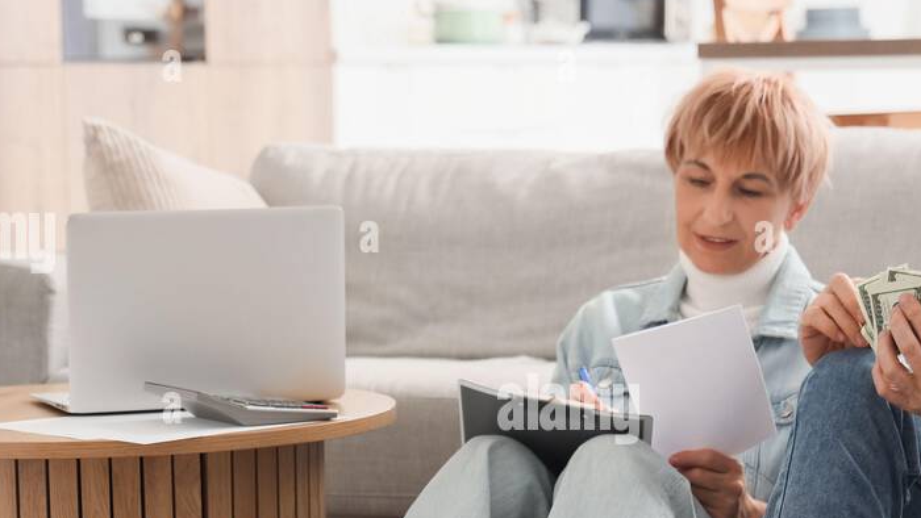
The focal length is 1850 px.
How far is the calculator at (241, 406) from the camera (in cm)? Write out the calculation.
Opposite edges: (149, 389), (336, 410)
True size ~ 20.1 cm
Size in the image = sqrt((336 - 149)**2 + (410 - 389)**2) = 188 px
Depth = focal length * true size / size in the image = 1850 * 20.1 / 188 = 197.8 cm
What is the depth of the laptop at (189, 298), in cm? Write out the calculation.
Opposite edges: (65, 314), (346, 314)
True size ~ 30.3 cm
Size in the image = 346 - 65 = 281 px
Depth = focal length * true size / size in the image = 1850 * 30.3 / 281 = 199.5 cm
